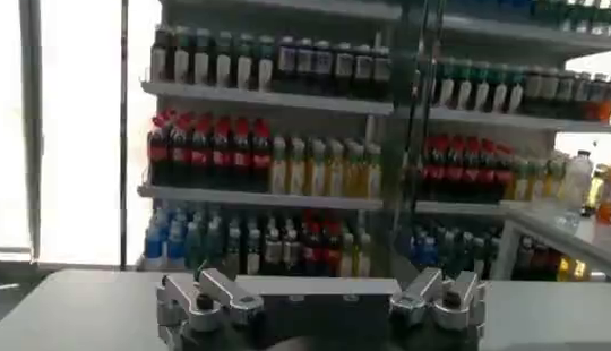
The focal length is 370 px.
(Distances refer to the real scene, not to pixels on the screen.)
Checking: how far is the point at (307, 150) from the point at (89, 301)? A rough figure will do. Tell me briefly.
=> Roughly 3 ft in a straight line.
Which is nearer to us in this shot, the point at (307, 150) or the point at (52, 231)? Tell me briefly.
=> The closer one is the point at (307, 150).
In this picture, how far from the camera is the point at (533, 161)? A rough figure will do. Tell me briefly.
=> About 5 ft.
